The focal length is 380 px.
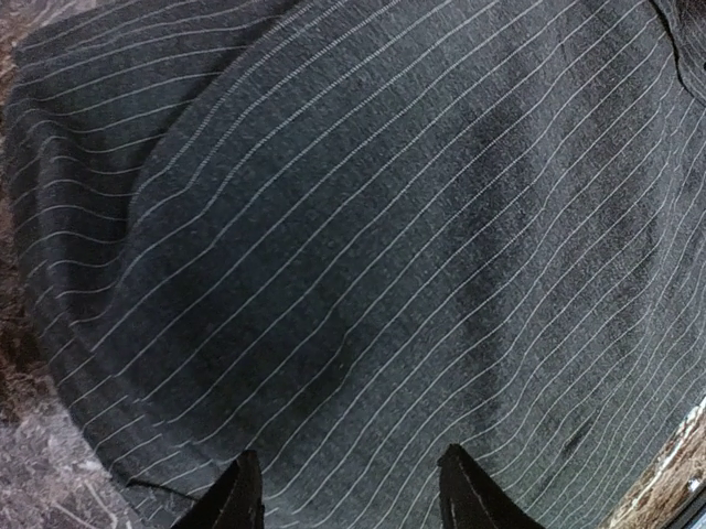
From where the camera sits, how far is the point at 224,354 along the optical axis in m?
0.15

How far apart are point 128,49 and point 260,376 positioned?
170 mm

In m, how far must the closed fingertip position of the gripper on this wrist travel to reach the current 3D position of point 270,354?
0.07

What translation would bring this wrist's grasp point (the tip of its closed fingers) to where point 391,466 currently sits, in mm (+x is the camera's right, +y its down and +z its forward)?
(20, 41, 69)

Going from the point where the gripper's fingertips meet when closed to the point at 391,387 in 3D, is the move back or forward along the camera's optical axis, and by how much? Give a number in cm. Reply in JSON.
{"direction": "forward", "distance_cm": 6.6}

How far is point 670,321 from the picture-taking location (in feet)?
0.54

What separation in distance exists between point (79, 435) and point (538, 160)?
0.27 m

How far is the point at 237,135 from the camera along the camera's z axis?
15.0 centimetres

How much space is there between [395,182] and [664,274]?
0.554 feet

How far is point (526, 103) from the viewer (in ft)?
0.51

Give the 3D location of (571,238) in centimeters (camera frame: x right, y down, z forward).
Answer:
(11.0, -1.3, 15.9)

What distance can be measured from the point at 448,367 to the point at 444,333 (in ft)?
0.05

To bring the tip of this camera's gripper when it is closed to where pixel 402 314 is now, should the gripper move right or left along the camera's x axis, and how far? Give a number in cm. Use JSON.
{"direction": "right", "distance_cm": 2.2}

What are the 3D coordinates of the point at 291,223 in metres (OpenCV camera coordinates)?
(-0.021, -0.017, 0.153)

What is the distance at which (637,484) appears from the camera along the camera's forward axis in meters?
0.17

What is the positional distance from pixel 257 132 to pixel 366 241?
6.5 cm

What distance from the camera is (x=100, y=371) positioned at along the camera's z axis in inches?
6.04

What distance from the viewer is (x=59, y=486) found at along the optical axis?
0.16m

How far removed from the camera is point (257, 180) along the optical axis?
152 millimetres

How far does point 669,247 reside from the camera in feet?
0.53

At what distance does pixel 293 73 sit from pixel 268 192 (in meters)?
0.06

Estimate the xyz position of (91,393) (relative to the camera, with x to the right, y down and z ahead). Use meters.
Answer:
(-0.127, 0.065, 0.154)
